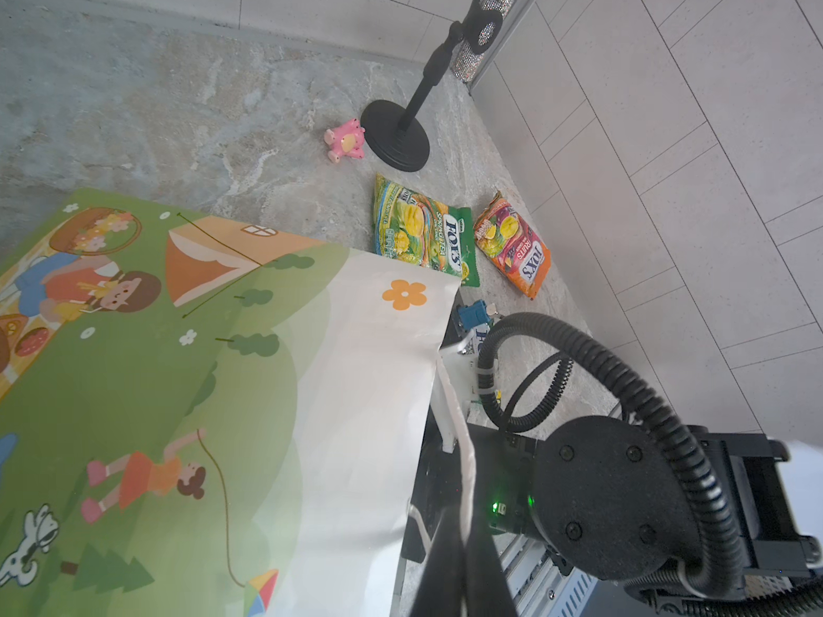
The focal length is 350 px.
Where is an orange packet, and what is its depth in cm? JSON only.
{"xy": [510, 243], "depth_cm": 59.8}
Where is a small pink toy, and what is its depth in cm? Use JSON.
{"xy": [346, 140], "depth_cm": 46.9}
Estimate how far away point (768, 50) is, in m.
0.486
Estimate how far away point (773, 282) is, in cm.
55.7
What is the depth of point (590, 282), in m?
0.754
